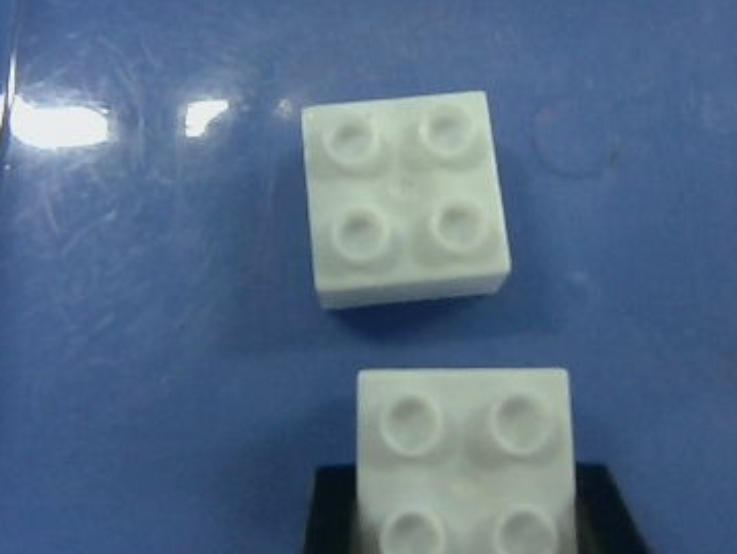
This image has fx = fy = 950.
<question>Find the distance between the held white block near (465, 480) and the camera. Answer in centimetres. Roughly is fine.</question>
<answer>It's about 14 centimetres away.</answer>
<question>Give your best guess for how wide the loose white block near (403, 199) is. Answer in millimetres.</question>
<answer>I'd estimate 31 millimetres.</answer>
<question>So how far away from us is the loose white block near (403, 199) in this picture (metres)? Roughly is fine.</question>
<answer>The depth is 0.16 metres.</answer>
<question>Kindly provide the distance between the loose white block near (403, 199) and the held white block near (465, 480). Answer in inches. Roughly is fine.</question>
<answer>Looks like 2 inches.</answer>
